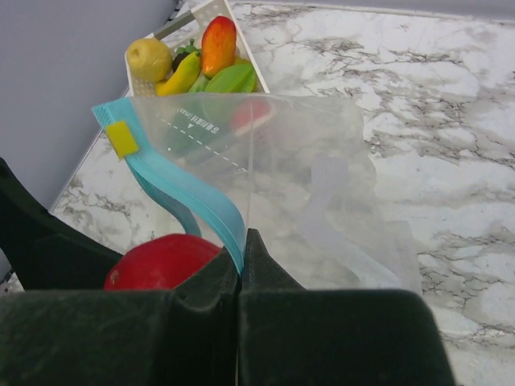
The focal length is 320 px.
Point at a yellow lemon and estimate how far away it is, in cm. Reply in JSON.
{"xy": [149, 56], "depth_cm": 52.0}
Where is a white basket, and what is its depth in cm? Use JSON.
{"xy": [204, 12], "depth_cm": 54.9}
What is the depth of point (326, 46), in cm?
52.8
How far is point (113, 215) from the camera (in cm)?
55.4
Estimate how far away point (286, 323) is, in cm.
3.3
